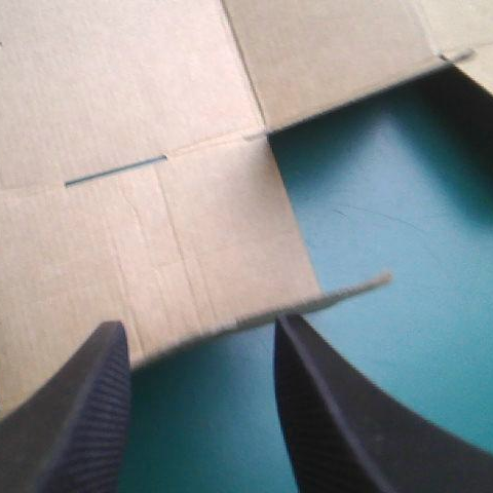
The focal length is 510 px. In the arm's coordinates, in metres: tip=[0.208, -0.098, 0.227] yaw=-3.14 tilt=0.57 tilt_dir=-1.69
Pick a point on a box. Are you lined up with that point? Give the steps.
Box: at (107, 102)
Going straight down, the gripper lands at: (179, 340)
Offset right in the image ≈ -0.039 m
Offset up in the image ≈ 0.137 m
Image right, in the arm's axes = (cos(yaw), sin(yaw)) = (cos(-3.14), sin(-3.14)) = (-1.000, -0.002)
Image up, in the arm's axes = (-sin(yaw), cos(yaw)) = (0.002, -1.000)
Move = offset right · image right + offset up · image up = -0.039 · (-1.000, -0.002) + 0.137 · (0.002, -1.000) = (0.039, -0.137) m
New position = tip + move = (0.208, -0.098) + (0.039, -0.137) = (0.247, -0.235) m
Length of the move = √(0.039² + (-0.137)²) = 0.142 m
Lined up (within 0.02 m)? 0.142 ≥ 0.02, so no
